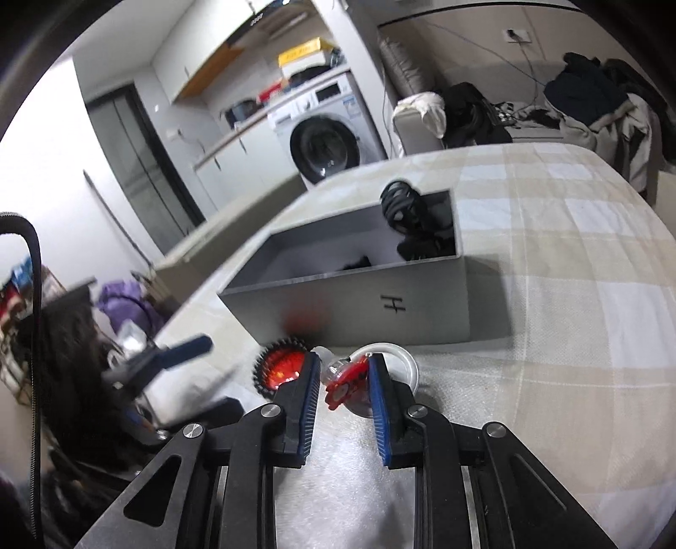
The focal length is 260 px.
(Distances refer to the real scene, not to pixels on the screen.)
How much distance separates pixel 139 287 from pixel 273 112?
1.276 meters

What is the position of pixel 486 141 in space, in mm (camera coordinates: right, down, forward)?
(577, -616, 807)

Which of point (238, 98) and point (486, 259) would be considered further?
point (238, 98)

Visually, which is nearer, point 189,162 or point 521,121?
point 521,121

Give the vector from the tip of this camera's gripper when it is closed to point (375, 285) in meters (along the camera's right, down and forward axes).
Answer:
(0.017, -0.041, 0.016)

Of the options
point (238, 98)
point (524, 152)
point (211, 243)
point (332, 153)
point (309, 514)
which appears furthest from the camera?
point (238, 98)

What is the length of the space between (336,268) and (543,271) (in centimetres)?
19.9

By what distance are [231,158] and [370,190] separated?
186.5 cm

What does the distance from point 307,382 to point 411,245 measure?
0.127m

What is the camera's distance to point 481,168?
35.8 centimetres

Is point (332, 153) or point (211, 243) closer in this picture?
point (211, 243)

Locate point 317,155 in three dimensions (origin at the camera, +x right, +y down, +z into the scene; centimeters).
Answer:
(-16.0, -84.5, 143.0)

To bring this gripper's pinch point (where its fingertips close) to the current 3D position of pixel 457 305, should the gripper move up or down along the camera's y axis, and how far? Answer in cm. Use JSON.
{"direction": "up", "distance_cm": 3.0}

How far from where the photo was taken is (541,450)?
0.270ft

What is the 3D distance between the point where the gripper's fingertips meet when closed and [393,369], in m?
0.027

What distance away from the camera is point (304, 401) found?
0.278 ft

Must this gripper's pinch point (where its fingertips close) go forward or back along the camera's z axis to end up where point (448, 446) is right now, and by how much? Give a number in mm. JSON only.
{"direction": "back", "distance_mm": 69}

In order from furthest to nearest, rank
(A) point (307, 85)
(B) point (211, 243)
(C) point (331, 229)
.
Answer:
(A) point (307, 85) → (B) point (211, 243) → (C) point (331, 229)

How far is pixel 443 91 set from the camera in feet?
3.138

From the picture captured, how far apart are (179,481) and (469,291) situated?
0.659ft

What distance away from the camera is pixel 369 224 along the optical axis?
228 mm

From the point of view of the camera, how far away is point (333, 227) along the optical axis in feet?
0.791

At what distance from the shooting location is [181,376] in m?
0.241

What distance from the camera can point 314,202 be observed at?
529 mm

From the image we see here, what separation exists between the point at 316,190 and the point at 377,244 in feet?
1.461

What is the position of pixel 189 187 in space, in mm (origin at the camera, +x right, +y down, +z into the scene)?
(-1477, -1009, 2018)

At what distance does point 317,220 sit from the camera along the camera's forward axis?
24.1 centimetres
